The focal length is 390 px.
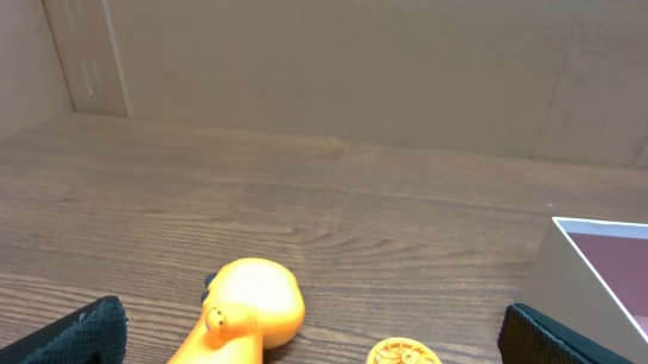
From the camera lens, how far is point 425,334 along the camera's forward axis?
0.983 ft

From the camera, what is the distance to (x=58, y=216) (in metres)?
0.41

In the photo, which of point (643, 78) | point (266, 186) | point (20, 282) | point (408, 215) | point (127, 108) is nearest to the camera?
point (20, 282)

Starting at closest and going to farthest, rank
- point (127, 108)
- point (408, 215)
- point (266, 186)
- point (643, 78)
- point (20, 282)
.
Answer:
point (20, 282) → point (408, 215) → point (266, 186) → point (643, 78) → point (127, 108)

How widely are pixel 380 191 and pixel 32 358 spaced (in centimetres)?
43.9

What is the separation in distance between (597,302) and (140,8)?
635 mm

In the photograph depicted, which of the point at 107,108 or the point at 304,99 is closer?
the point at 304,99

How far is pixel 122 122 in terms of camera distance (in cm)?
64.1

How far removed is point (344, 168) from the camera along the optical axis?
53.3cm

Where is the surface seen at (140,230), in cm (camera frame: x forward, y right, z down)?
(39.3, -18.9, 5.0)

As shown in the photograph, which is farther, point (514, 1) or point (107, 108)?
point (107, 108)

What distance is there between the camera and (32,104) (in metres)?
0.60

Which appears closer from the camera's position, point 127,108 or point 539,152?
point 539,152

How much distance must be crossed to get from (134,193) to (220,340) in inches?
12.03

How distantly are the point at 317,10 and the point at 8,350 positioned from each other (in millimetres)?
534

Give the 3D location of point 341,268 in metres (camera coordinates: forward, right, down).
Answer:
(0.360, 0.016, 0.081)

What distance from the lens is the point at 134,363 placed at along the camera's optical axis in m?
0.27

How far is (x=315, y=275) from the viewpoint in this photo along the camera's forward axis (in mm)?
349

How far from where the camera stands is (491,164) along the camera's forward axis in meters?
0.57

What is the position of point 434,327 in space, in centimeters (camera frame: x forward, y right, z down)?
(30.6, 8.8, 11.5)

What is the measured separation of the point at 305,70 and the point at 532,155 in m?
0.37

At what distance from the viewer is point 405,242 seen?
1.309ft

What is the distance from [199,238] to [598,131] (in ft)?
1.85
